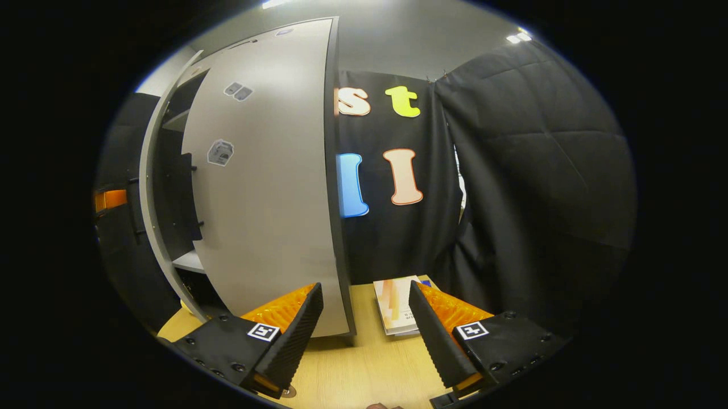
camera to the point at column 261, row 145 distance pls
222 mm.
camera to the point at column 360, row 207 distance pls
799 mm.
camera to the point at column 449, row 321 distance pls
79 mm.
